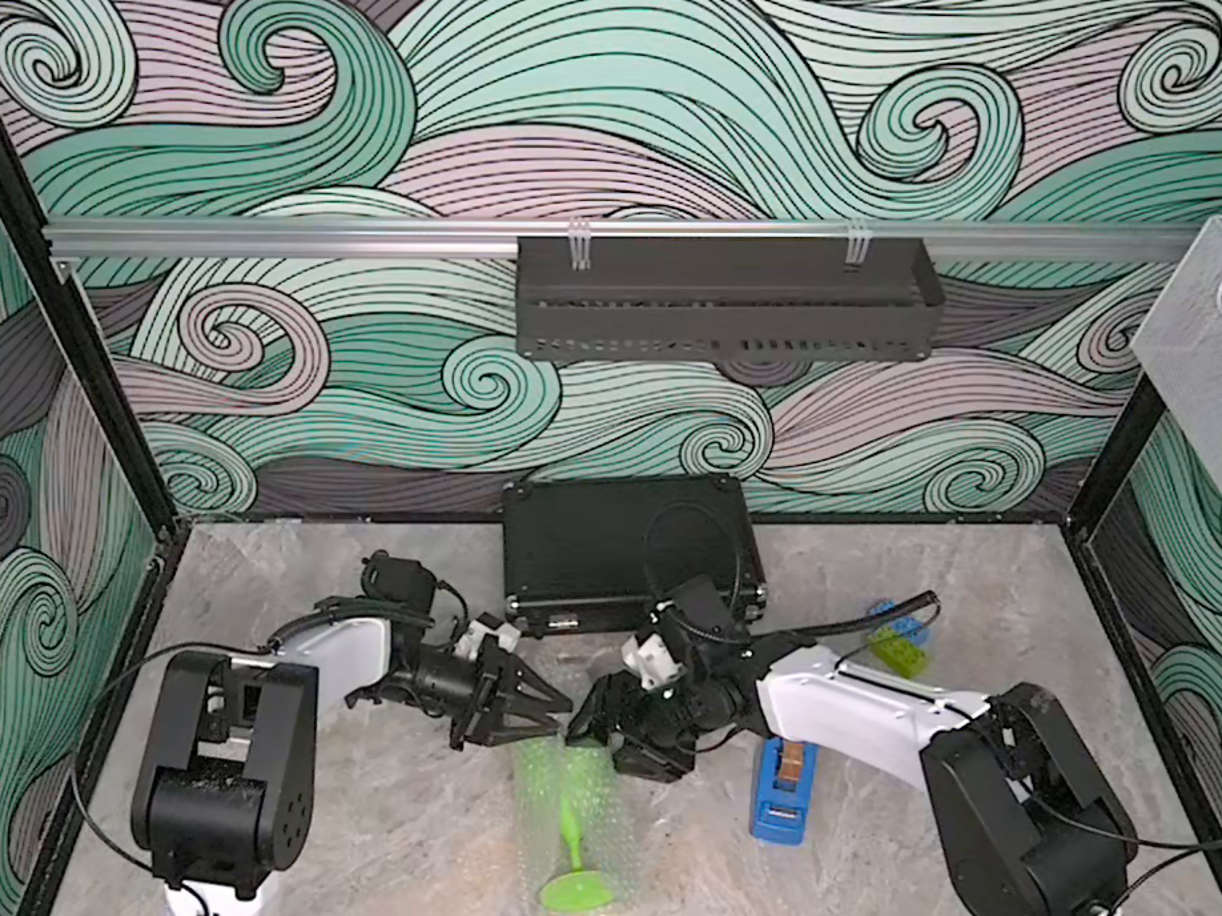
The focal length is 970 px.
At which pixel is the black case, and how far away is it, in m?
(632, 574), 0.816 m
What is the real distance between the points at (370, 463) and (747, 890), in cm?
69.4
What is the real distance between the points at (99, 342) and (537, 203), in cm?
51.5
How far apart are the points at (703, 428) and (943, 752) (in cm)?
70.7
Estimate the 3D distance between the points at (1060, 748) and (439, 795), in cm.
61.1
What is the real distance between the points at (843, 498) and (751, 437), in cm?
16.0
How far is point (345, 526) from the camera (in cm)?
124.2
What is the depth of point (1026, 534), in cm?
123.0
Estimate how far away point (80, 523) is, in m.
1.09
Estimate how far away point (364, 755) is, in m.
1.02
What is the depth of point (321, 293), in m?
1.05
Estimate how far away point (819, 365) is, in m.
1.12
